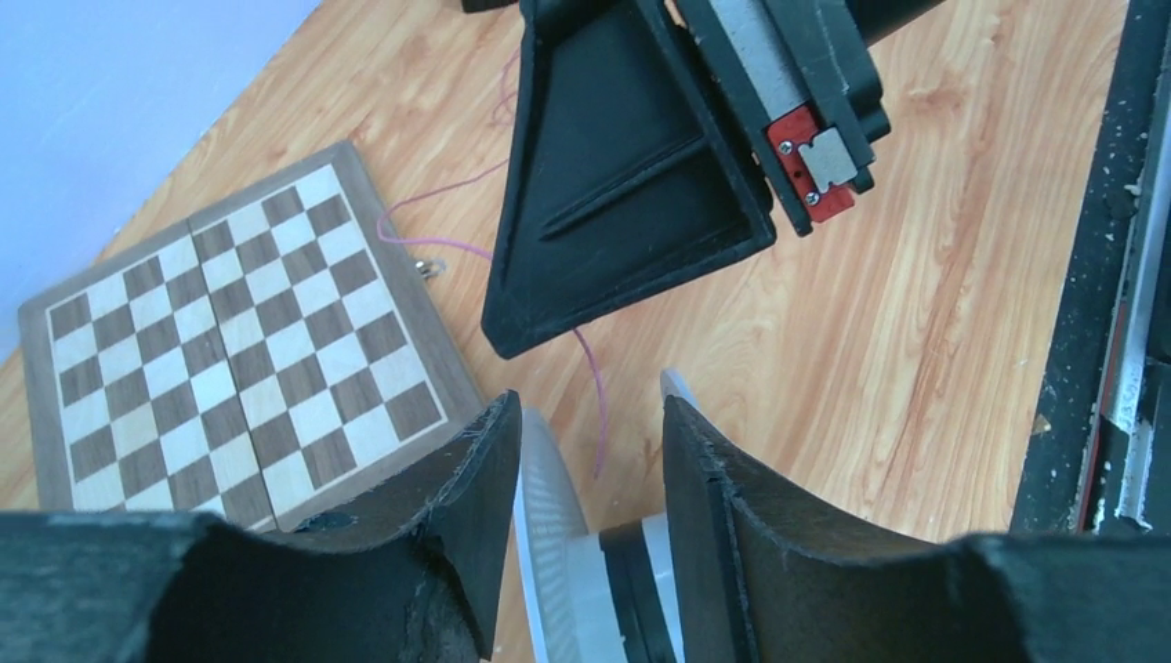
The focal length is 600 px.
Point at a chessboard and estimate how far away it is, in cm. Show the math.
Pixel: (246, 373)
Endpoints: (37, 474), (422, 282)
Span in the image = √((422 - 37)² + (474 - 282)²) = 430 px
Real span ≈ 28.8 cm
Depth = focal length × real span / span in the image = 600 × 28.8 / 430 = 40.2 cm
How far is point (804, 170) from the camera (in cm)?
10.4
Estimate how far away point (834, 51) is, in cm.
9.3
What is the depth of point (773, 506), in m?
0.083
